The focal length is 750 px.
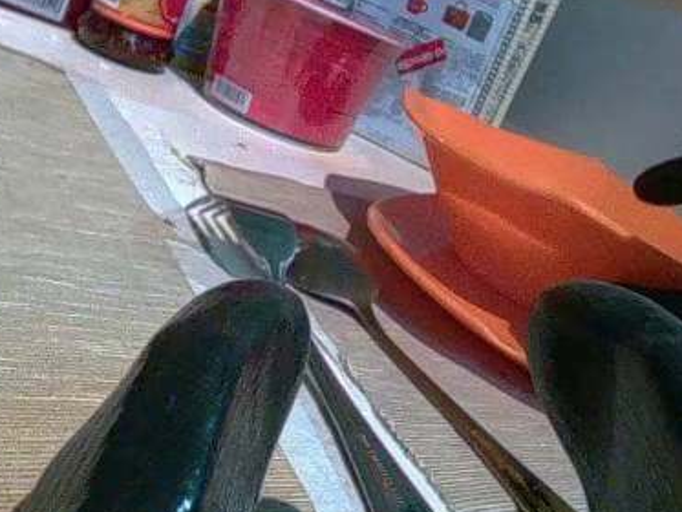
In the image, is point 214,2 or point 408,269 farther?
point 214,2

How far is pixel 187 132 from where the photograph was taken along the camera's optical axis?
1.267ft

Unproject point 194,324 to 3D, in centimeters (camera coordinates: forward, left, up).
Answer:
(8.3, 1.6, -0.8)

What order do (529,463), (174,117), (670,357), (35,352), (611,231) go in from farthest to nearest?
(174,117), (611,231), (529,463), (35,352), (670,357)

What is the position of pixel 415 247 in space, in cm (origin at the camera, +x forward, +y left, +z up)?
(32.3, -3.3, 0.3)

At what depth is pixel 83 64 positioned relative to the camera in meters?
0.419

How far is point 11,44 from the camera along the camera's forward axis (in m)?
0.390

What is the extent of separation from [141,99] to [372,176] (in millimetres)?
150

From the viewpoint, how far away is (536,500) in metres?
0.200

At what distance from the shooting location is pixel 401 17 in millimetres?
543

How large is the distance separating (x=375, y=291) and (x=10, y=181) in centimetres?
12.8

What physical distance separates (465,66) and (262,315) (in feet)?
1.565

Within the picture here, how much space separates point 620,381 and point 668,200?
24.2 centimetres

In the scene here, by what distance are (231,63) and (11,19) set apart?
5.16 inches

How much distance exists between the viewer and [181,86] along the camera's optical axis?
18.84 inches

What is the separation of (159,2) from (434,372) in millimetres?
316

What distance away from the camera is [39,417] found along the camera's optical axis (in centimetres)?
14.4

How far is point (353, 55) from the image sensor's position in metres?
0.446

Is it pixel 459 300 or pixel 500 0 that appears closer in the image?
pixel 459 300

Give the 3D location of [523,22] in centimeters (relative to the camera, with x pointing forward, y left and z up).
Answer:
(51.9, -13.0, 16.5)

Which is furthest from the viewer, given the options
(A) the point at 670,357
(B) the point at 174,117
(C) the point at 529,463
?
(B) the point at 174,117

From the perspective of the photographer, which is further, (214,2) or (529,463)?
(214,2)

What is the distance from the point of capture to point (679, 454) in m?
0.066
